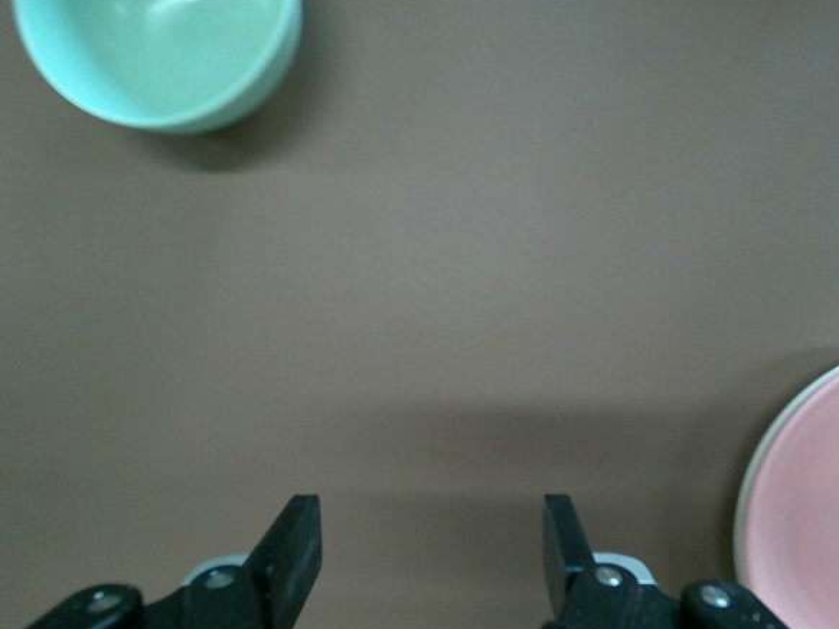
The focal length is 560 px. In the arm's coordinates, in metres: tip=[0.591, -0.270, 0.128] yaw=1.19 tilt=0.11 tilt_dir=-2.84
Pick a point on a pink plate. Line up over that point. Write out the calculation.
Pink plate: pixel (828, 535)
Where the gripper would land: (464, 421)
Offset right in the image ~ 0.183 m
Offset up in the image ~ -0.056 m
Image right, in the arm's axes = (cos(yaw), sin(yaw)) = (cos(1.19), sin(1.19)) = (0.372, 0.928)
Image up, in the arm's axes = (-sin(yaw), cos(yaw)) = (-0.928, 0.372)
Move = offset right * image right + offset up * image up = 0.183 * (0.372, 0.928) + (-0.056) * (-0.928, 0.372) = (0.120, 0.149) m
Goal = tip + move = (0.591, -0.270) + (0.120, 0.149) = (0.711, -0.121) m
Length of the move = sqrt(0.120**2 + 0.149**2) = 0.191 m
Lined up already (within 0.02 m)? 0.191 >= 0.02, so no
